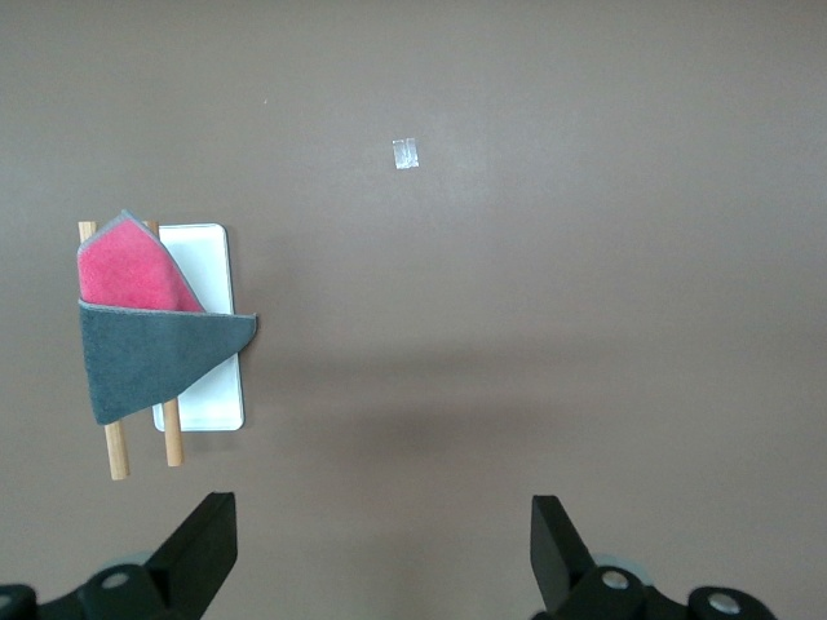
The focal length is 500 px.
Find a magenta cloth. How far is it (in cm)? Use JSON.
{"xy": [127, 270], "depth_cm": 44.3}
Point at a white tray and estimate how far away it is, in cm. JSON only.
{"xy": [211, 406], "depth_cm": 58.5}
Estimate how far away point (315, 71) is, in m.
0.528
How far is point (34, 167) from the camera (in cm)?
55.8
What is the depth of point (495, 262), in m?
0.549
